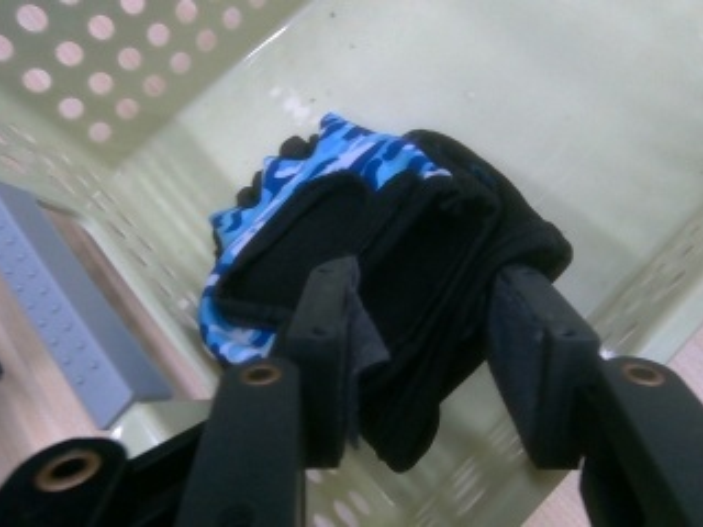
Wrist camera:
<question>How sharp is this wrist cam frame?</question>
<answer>It's a bit soft and blurry, with little fine detail.</answer>
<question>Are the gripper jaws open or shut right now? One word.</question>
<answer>Open</answer>
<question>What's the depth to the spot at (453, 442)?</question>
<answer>approx. 158 mm</answer>
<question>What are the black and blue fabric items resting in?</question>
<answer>A pale plastic basket with holes</answer>
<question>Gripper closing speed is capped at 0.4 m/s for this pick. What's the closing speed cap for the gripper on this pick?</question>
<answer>The closing speed is capped at 0.4 m/s.</answer>
